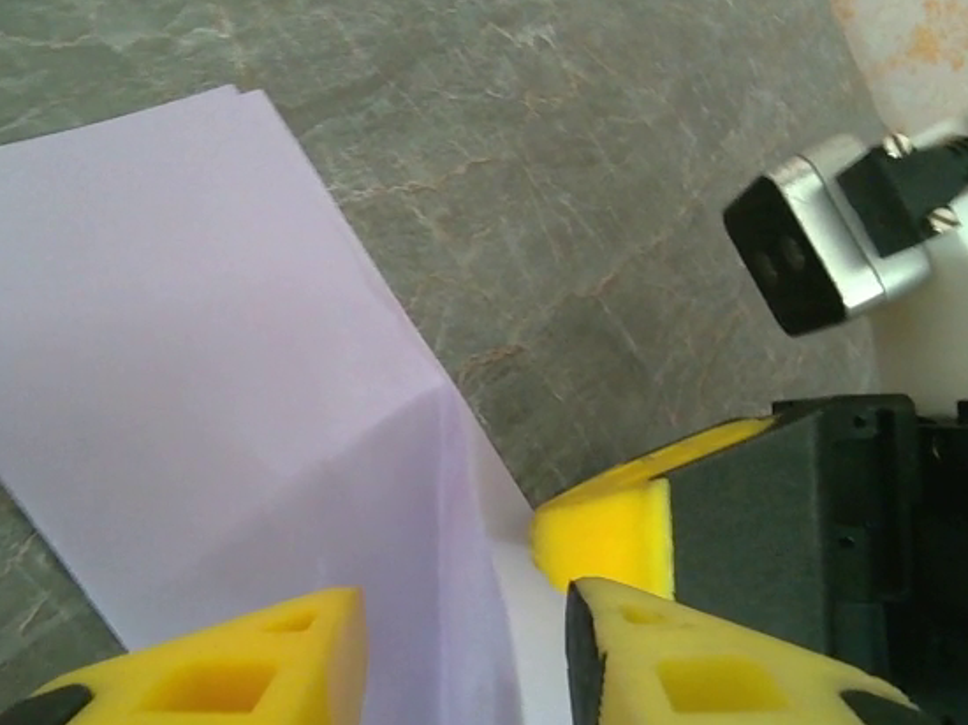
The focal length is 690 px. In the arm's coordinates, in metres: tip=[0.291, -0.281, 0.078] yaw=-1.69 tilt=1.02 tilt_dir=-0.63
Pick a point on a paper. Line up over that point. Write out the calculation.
Paper: pixel (150, 315)
Going straight down, the gripper lands at: (269, 626)
Gap right in the picture: about -0.034 m
Gap up in the picture: about 0.061 m
Picture right, in the arm's axes = (cos(yaw), sin(yaw)) = (cos(-1.69), sin(-1.69)) = (-0.119, -0.993)
Picture up, in the arm's axes = (-sin(yaw), cos(yaw)) = (0.993, -0.119)
Move = gap right * picture right + gap up * picture up = -0.034 * (-0.119, -0.993) + 0.061 * (0.993, -0.119) = (0.065, 0.027) m
New position = tip + move = (0.291, -0.281) + (0.065, 0.027) = (0.356, -0.254) m
Distance to move = sqrt(0.065^2 + 0.027^2) = 0.070 m
Lined up to begin with (within 0.02 m)? 0.070 >= 0.02, so no
